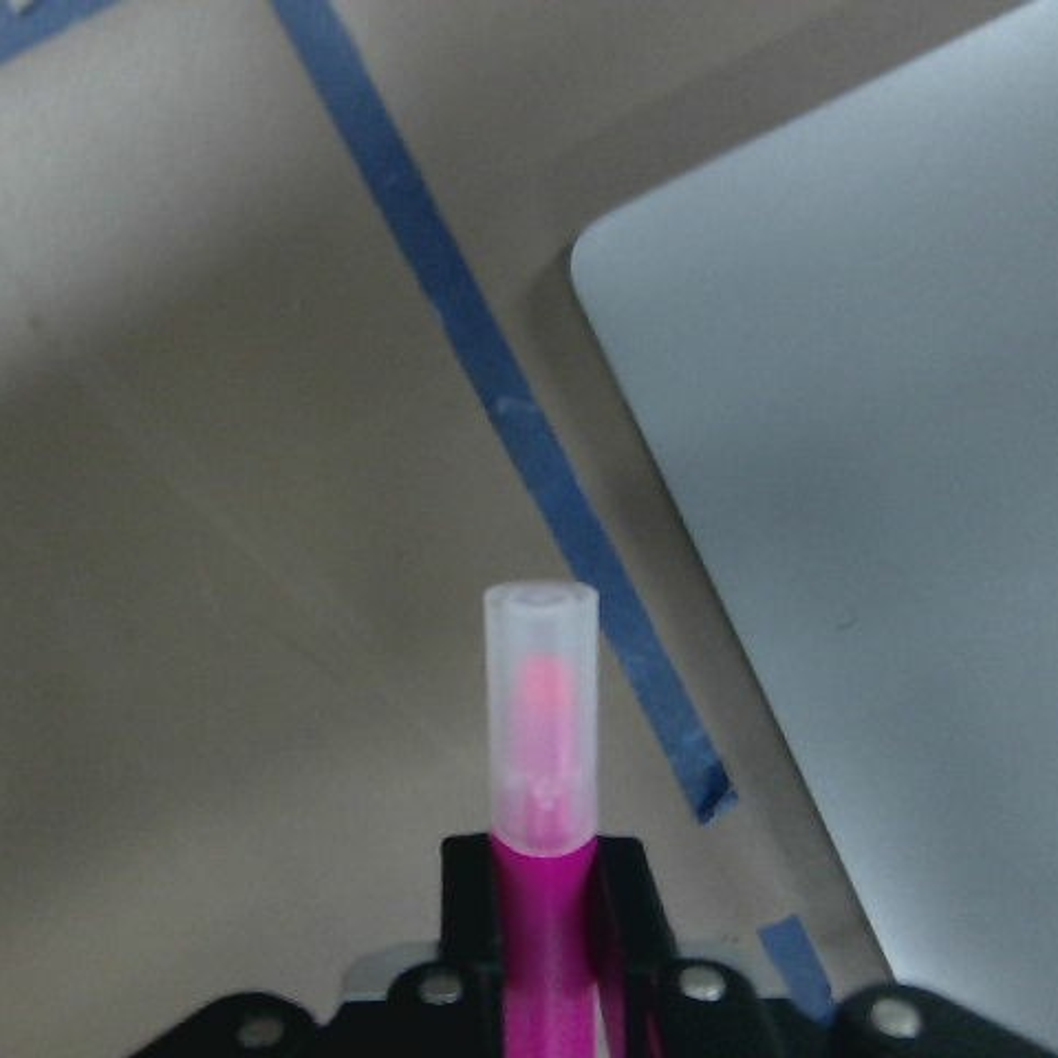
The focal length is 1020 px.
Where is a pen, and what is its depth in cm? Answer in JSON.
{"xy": [541, 622], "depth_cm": 14.1}
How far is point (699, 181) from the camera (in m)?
0.189
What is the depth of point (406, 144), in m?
0.193
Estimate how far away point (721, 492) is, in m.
0.201
